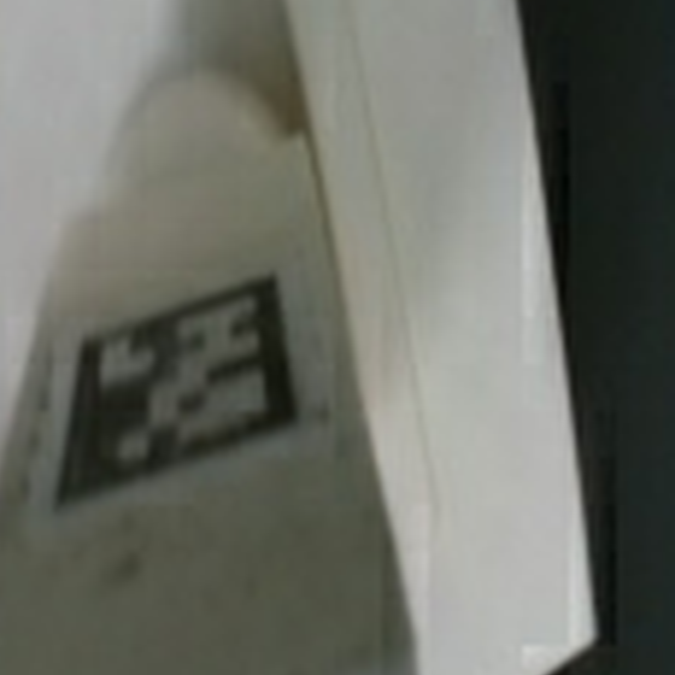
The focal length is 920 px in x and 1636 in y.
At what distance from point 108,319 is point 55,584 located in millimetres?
29

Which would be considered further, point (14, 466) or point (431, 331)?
point (431, 331)

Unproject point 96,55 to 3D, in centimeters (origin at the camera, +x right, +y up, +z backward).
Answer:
(-3.5, 2.3, -13.2)

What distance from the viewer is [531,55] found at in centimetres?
14.8

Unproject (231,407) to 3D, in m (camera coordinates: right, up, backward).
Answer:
(-0.009, -0.003, -0.078)

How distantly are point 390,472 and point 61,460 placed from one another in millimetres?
58

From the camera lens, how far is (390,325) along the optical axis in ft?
0.400

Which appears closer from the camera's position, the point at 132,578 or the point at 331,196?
the point at 132,578

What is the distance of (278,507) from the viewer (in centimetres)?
6.8

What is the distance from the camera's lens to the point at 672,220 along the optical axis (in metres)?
0.159

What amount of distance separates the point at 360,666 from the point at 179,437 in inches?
1.03

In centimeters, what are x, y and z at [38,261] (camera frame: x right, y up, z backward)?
(-4.5, 0.6, -13.8)

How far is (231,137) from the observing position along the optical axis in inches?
4.99

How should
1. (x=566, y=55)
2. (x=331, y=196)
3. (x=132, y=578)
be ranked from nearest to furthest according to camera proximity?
(x=132, y=578), (x=331, y=196), (x=566, y=55)

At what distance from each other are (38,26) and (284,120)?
0.037 meters

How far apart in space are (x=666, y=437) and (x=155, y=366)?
0.112m

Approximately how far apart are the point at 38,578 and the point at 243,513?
0.050 feet

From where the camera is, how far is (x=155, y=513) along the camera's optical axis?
70 millimetres

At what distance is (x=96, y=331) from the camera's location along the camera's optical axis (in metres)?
0.092

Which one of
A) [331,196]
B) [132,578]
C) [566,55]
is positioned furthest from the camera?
[566,55]

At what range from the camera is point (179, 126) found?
12.9cm

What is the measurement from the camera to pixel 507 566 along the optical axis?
0.133 metres

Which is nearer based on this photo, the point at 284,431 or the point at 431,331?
the point at 284,431
